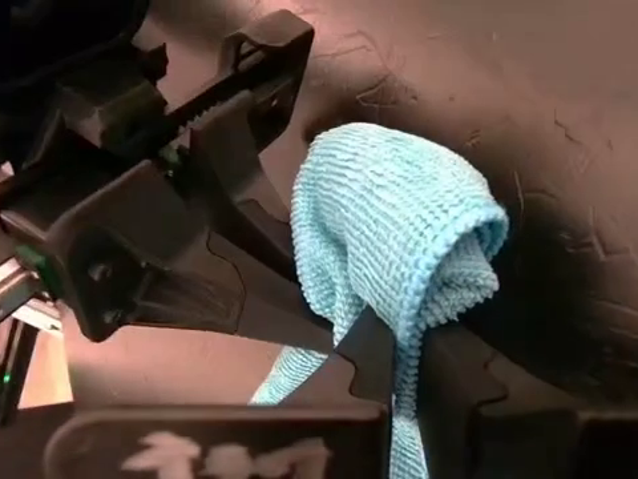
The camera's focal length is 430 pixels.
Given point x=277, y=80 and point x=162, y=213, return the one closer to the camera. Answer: Closer: point x=162, y=213
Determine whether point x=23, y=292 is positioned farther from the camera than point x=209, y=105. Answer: No.
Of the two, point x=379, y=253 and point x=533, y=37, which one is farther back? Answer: Point x=533, y=37, I'd say.
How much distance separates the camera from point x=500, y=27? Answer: Around 5.4in.
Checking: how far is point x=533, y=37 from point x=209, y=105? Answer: Close to 4.3in.
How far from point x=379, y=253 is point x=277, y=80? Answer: Looks like 4.4in.
